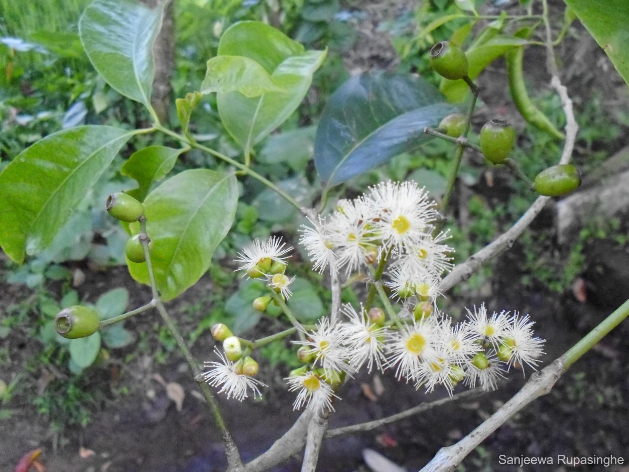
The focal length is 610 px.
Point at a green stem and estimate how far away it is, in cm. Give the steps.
Location: (458, 151)
Edges: (437, 232), (475, 84)
Span in the image = sqrt((475 - 437)**2 + (232 - 84)**2) = 153 px
Real span ~ 5.7 cm
Distance = focal length * real span / span in the image = 610 * 5.7 / 153 = 22.7 cm
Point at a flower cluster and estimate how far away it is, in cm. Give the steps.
Location: (384, 238)
Edges: (304, 226), (452, 250)
Span in the image = sqrt((452 - 304)**2 + (250 - 226)**2) = 150 px
Real span ~ 5.2 cm
Distance = focal length * real span / span in the image = 610 * 5.2 / 150 = 21.1 cm
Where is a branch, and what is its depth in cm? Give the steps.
Location: (399, 415)
Edges: (325, 437), (481, 390)
Span in the image = sqrt((481 - 325)**2 + (437 - 390)**2) = 163 px
Real span ~ 6.8 cm
Distance = focal length * real span / span in the image = 610 * 6.8 / 163 = 25.4 cm
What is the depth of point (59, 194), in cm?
25.2
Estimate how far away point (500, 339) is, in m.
0.224
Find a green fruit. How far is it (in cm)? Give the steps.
Location: (557, 180)
Edges: (532, 186), (581, 174)
Span in the image = sqrt((581 - 532)**2 + (186 - 174)**2) = 50 px
Real span ~ 1.7 cm
Distance = focal length * real span / span in the image = 610 * 1.7 / 50 = 20.7 cm
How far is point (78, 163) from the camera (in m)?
0.255
